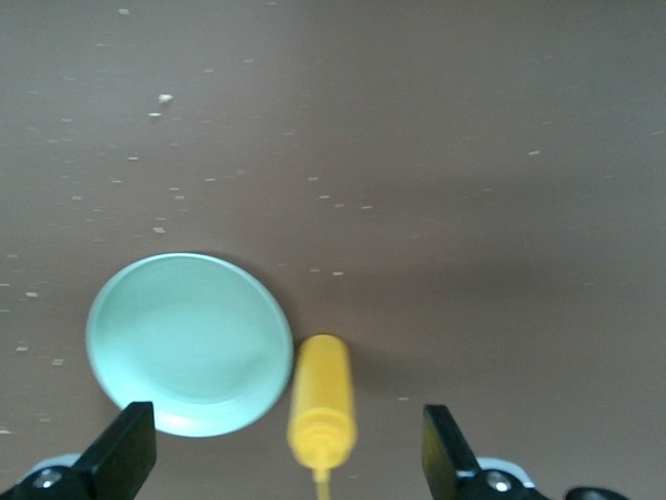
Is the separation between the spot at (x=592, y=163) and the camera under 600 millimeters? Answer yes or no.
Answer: yes
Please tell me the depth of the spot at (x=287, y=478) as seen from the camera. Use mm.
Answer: 519 millimeters
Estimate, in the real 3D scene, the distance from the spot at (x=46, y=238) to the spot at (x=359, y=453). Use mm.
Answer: 398 millimeters
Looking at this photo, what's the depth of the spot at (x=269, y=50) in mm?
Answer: 401 millimeters
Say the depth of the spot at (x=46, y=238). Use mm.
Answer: 441 millimeters
